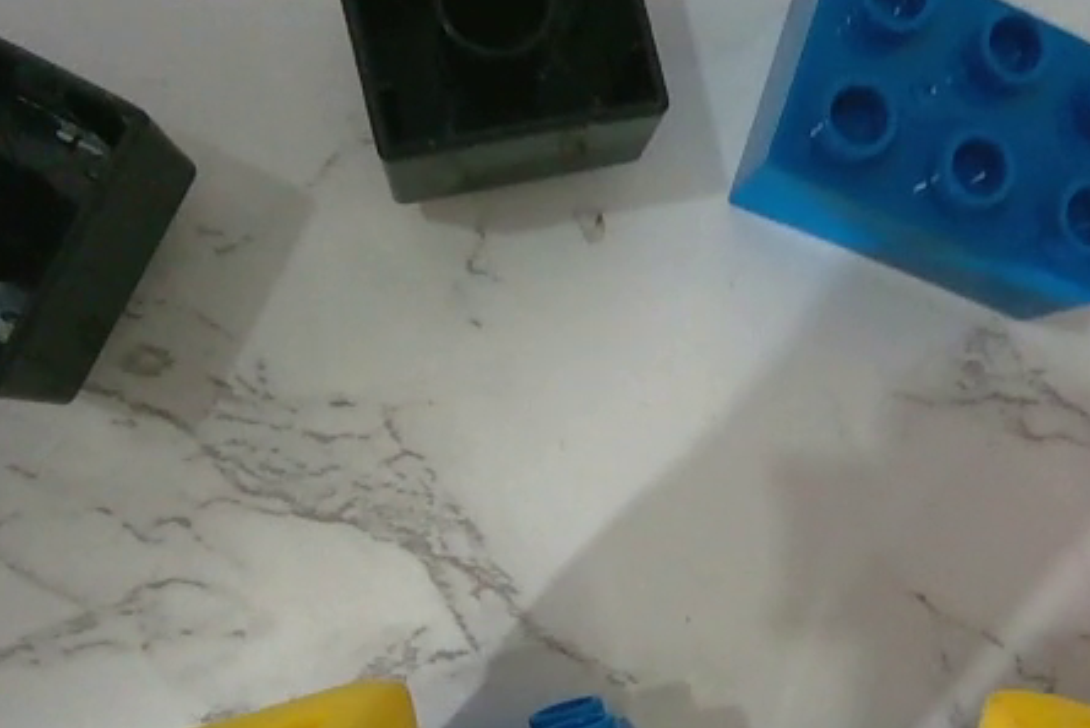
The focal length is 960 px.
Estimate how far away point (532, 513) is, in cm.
12.5
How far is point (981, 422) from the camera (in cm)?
13.9
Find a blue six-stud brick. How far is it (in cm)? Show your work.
Location: (949, 121)
Endpoints: (901, 270), (1007, 3)
Size in the image = √((1007 − 901)² + (270 − 3)²) = 287 px
Physical size ≈ 3.5 cm
Distance = focal length × physical size ÷ size in the image = 960 × 3.5 ÷ 287 = 11.7 cm
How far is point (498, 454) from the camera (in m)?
0.124
